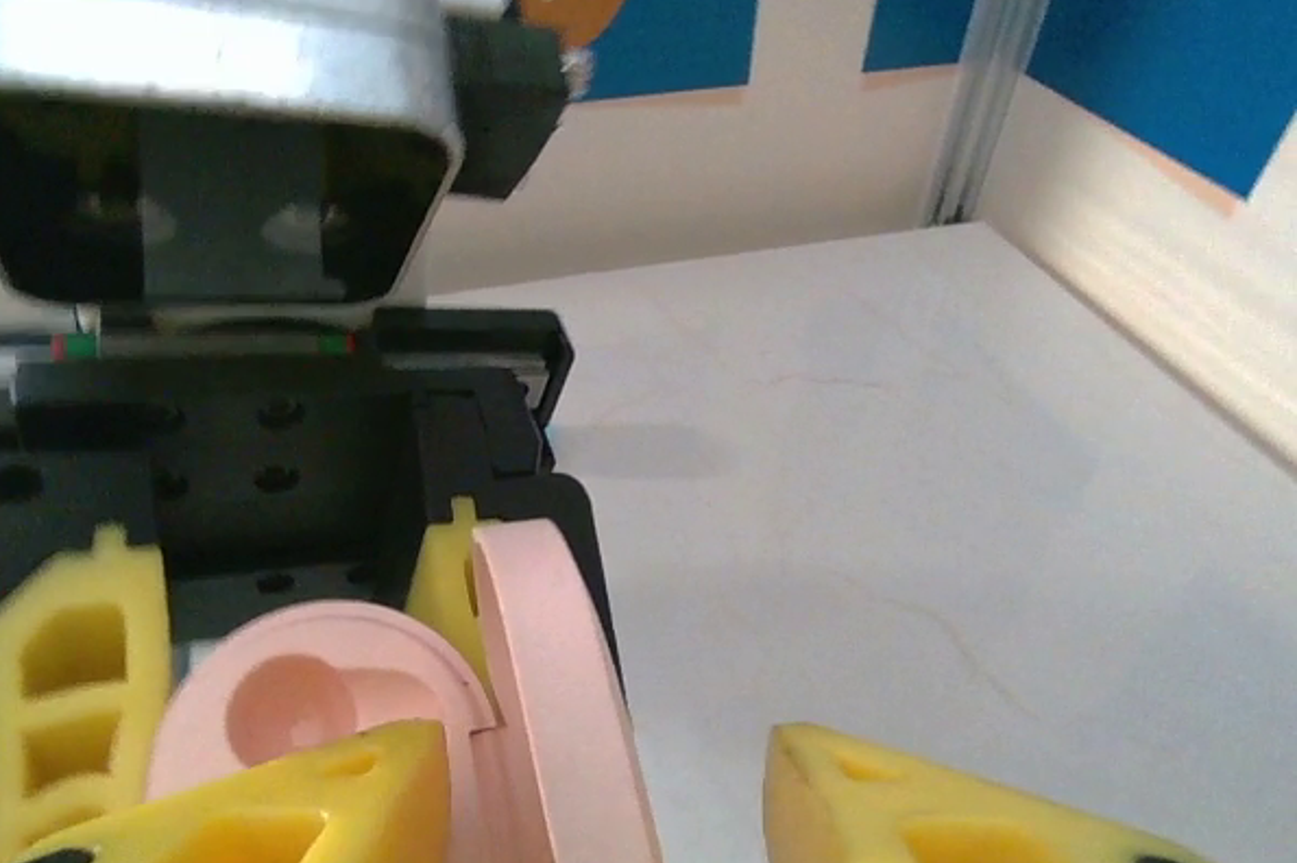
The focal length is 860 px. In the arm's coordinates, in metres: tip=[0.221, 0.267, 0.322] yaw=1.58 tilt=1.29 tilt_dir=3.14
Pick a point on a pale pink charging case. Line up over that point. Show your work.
Pale pink charging case: pixel (552, 837)
Spot straight below the gripper: (607, 762)
Gap right in the picture: about -0.005 m
Gap up in the picture: about -0.017 m
Picture right, in the arm's axes = (cos(yaw), sin(yaw)) = (cos(1.58), sin(1.58)) = (-0.009, 1.000)
Picture up, in the arm's axes = (-sin(yaw), cos(yaw)) = (-1.000, -0.009)
Move = gap right * picture right + gap up * picture up = -0.005 * (-0.009, 1.000) + (-0.017) * (-1.000, -0.009) = (0.017, -0.005) m
Goal = tip + move = (0.221, 0.267) + (0.017, -0.005) = (0.238, 0.262) m
Length of the move = sqrt(0.017^2 + (-0.005)^2) = 0.018 m
Lined up already (within 0.02 m)? 0.018 < 0.02, so yes
